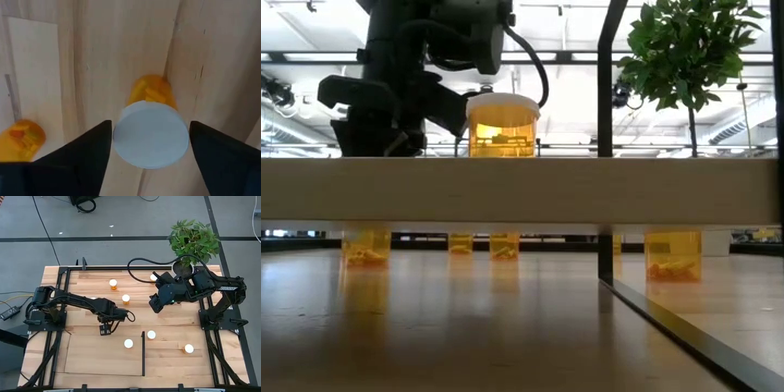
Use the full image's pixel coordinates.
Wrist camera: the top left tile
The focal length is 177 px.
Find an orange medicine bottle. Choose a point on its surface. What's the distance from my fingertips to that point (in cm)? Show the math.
Where the fingertips would meet: pixel (154, 130), depth ≈ 11.0 cm
Orange medicine bottle: pixel (150, 92), depth ≈ 13.7 cm
Ahead = object depth − fingertip depth = 13.7 − 11.0 = 2.7 cm
Right of the fingertips ≈ 0.0 cm
Down from the fingertips ≈ -2.4 cm
Distance = √(ahead² + right² + down²) = √(2.7² + 0.0² + (-2.4)²) = 3.6 cm
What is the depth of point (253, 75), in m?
0.149
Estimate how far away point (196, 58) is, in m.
0.147
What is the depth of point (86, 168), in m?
0.064
